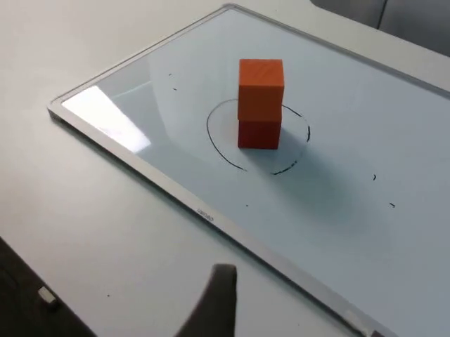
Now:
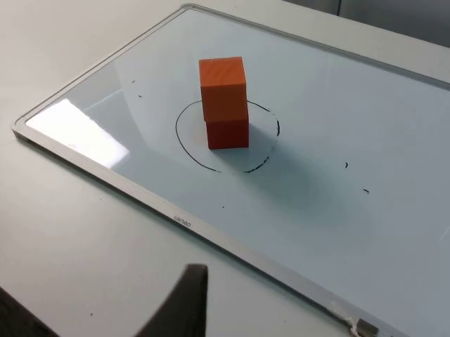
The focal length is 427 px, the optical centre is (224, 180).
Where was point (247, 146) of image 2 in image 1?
[276, 148]
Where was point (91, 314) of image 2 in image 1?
[108, 295]
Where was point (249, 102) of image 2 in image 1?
[283, 106]
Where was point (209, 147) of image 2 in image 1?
[239, 146]
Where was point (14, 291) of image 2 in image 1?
[35, 263]
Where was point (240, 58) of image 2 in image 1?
[280, 61]
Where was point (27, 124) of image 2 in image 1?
[63, 105]
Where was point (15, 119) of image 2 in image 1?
[51, 98]
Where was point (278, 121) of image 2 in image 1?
[309, 126]
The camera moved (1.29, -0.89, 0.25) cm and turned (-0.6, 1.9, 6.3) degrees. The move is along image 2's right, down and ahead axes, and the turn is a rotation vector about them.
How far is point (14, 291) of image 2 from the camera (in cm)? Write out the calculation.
Match in image 1: (35, 263)
Lens distortion: small
Without the rotation = (35, 263) rotated by (0.6, -1.9, -6.3) degrees = (28, 281)
Shift in x = 28 - 14 = 14 px
Pixels from centre = 28 - 224 = -196 px
Depth = (focal length · move right - pixels from centre · move ahead) / shift = (427 · 1.29 - (-196) · 0.25) / 14 = (550.83 - (-49)) / 14 = 599.83 / 14 = 42.8 cm
